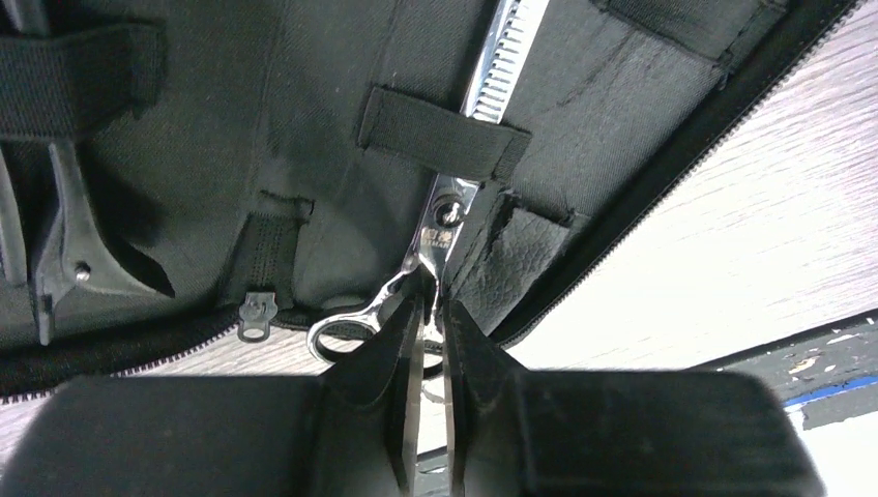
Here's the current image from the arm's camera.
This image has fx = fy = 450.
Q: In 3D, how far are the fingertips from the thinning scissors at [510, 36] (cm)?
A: 8.5 centimetres.
